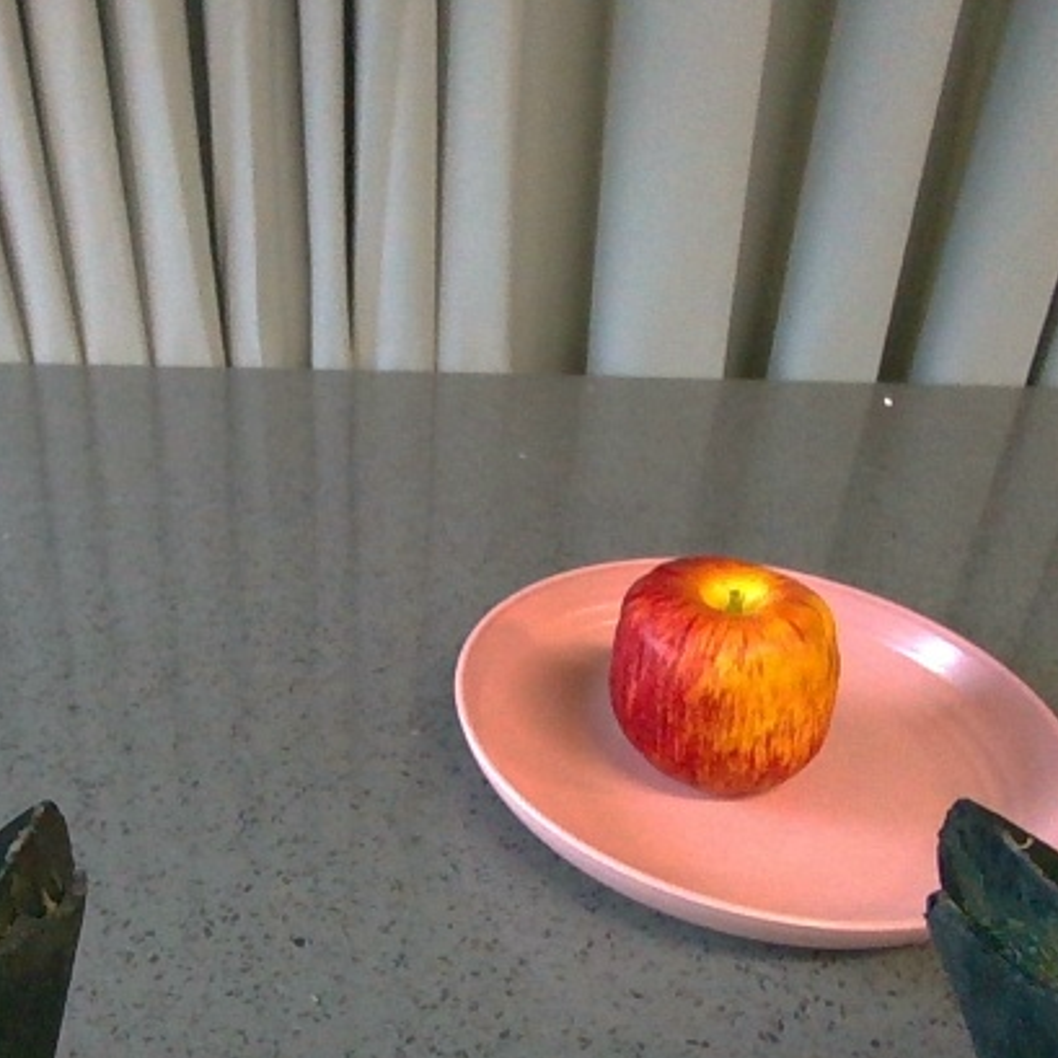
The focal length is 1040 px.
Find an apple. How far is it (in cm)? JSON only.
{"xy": [723, 676], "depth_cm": 29.6}
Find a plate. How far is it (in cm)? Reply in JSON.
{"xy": [891, 818], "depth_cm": 32.4}
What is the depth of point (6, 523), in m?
0.509
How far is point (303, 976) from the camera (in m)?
0.271
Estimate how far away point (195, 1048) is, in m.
0.251
